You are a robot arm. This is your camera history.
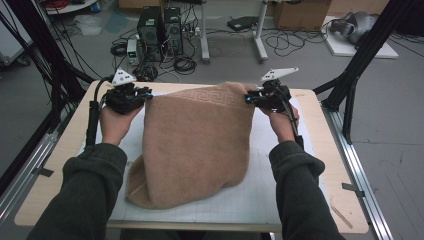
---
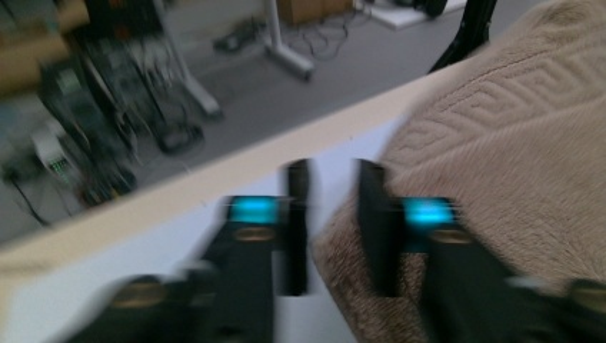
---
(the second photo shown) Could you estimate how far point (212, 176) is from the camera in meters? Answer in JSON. {"estimate_m": 0.38}
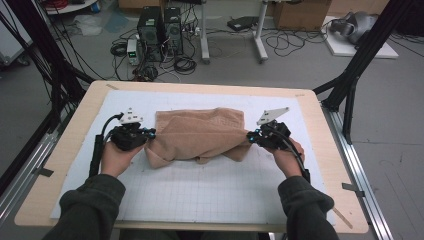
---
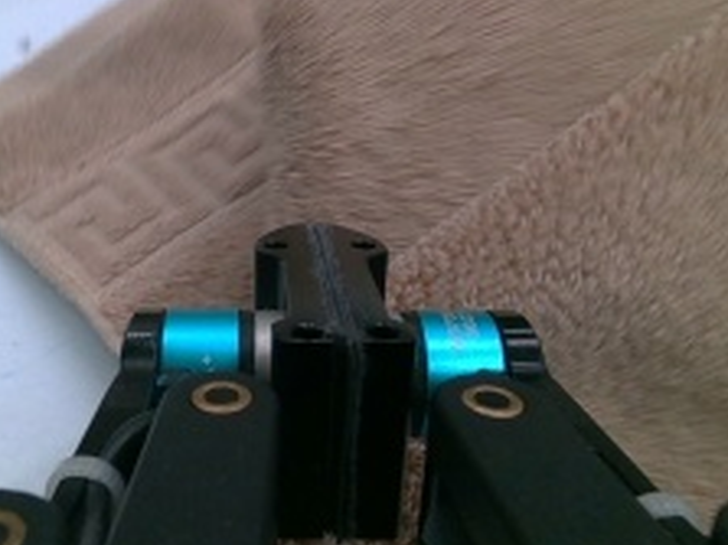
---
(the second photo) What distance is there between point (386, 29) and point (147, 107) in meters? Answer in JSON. {"estimate_m": 1.54}
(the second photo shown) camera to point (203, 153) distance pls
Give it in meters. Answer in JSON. {"estimate_m": 1.29}
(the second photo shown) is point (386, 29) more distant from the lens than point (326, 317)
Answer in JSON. {"estimate": true}
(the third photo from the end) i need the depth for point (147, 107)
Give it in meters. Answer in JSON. {"estimate_m": 1.37}
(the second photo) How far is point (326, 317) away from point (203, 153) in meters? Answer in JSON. {"estimate_m": 1.14}
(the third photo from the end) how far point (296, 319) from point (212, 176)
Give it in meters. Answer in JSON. {"estimate_m": 0.20}
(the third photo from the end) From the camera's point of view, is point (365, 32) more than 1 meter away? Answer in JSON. {"estimate": true}
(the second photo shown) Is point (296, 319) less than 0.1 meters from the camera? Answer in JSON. {"estimate": false}
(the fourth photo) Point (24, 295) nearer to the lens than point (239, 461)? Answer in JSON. {"estimate": false}
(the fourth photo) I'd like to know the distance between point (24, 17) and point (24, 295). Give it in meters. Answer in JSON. {"estimate_m": 0.12}
